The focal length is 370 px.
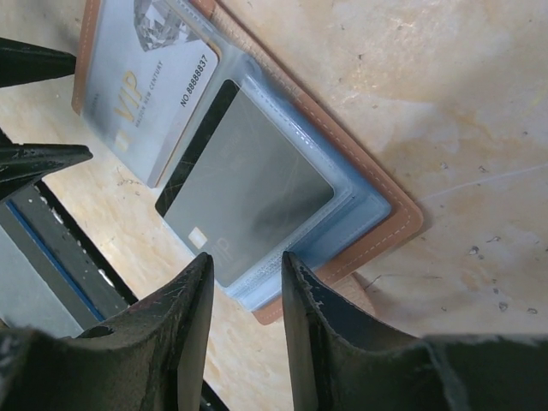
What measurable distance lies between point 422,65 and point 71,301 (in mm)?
356

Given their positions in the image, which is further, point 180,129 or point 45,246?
point 45,246

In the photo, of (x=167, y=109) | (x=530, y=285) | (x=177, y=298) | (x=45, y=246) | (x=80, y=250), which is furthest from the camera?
(x=45, y=246)

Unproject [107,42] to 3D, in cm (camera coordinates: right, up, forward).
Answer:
(-7.0, 6.9, 15.2)

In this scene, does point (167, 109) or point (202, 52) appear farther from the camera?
point (167, 109)

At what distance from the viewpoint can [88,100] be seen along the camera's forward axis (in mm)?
179

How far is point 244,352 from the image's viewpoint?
0.220 m

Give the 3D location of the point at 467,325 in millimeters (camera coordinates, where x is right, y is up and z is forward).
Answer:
(67, -42, 130)

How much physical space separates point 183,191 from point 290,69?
73 mm

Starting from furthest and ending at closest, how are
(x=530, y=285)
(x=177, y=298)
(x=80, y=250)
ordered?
(x=80, y=250)
(x=530, y=285)
(x=177, y=298)

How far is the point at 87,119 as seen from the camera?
0.186m

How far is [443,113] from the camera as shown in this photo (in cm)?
10.6

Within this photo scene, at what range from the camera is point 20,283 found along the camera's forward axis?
41.9 cm

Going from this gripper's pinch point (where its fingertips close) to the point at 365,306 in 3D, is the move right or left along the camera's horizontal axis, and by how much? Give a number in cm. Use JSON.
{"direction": "right", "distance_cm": 4.7}

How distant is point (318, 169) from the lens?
0.401 ft

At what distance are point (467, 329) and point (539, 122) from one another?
74mm

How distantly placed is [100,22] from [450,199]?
151mm

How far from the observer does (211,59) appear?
129 mm

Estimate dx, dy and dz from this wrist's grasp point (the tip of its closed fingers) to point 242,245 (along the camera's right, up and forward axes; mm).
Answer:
(-3, 5, 10)

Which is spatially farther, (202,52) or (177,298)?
(202,52)

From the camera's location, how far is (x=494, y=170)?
0.105 meters

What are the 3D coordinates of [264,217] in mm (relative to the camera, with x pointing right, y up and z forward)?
(-4, -5, 144)

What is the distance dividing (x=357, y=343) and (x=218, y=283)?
4.90 inches

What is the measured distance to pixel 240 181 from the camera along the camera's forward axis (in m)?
0.144

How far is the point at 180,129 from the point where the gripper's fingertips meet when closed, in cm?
6.0

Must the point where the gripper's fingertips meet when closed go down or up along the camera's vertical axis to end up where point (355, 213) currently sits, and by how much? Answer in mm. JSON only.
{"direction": "up", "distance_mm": 19}

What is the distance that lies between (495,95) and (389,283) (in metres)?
0.074
